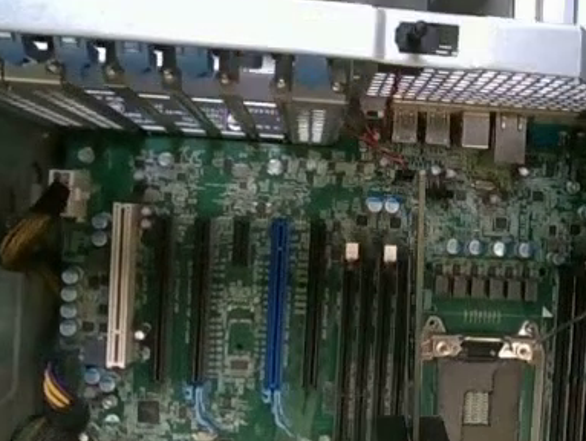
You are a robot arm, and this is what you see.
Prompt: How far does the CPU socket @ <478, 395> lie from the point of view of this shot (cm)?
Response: 32.8 centimetres, roughly.

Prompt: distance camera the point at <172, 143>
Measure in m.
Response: About 0.339 metres.

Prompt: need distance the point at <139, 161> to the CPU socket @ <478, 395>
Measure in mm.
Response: Roughly 228 millimetres in a straight line.

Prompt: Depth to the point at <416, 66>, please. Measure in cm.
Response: Depth: 18.8 centimetres.

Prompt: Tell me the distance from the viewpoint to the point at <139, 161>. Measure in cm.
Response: Depth: 33.8 centimetres.

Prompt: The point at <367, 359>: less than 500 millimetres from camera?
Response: Yes.

